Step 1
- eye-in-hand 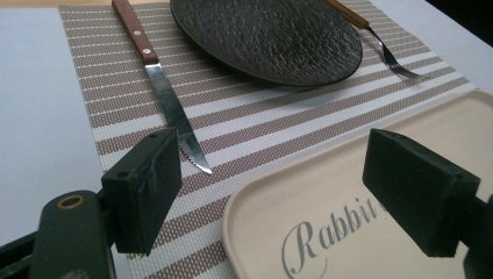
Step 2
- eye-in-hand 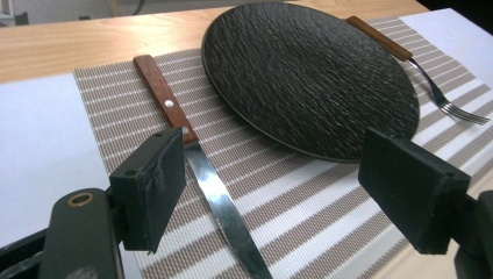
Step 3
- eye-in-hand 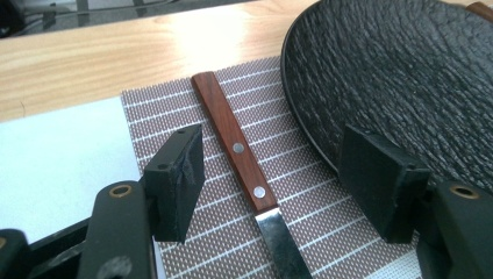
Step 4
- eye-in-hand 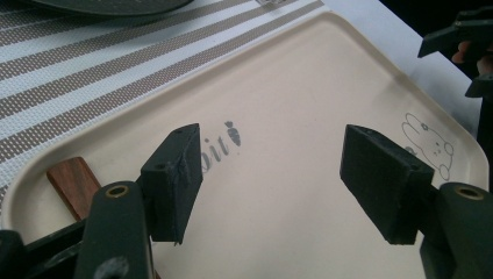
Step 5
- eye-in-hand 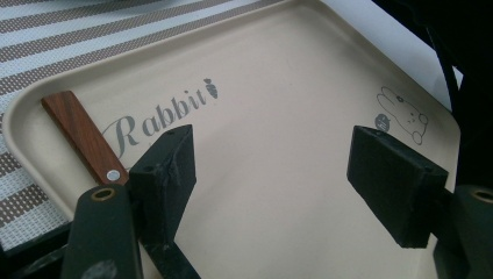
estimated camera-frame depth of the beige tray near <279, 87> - 24 cm
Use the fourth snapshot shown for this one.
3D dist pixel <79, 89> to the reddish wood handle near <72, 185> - 7 cm
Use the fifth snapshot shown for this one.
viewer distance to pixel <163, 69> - 19 cm
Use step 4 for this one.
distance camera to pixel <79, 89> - 16 cm
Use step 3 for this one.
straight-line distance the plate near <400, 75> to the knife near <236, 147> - 14 cm
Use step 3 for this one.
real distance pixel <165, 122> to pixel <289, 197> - 9 cm
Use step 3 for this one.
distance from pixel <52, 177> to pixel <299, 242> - 13 cm
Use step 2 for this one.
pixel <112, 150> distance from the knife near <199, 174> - 6 cm
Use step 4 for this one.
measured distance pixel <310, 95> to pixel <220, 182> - 13 cm
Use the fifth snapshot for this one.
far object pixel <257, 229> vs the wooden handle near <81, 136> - Pixel <257, 229>
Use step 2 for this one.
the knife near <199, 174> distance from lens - 17 cm
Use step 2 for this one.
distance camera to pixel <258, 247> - 16 cm
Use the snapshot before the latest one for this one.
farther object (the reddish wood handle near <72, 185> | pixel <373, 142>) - The reddish wood handle near <72, 185>
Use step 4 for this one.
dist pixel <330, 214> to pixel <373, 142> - 11 cm
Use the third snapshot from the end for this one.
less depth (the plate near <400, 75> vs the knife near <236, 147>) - The knife
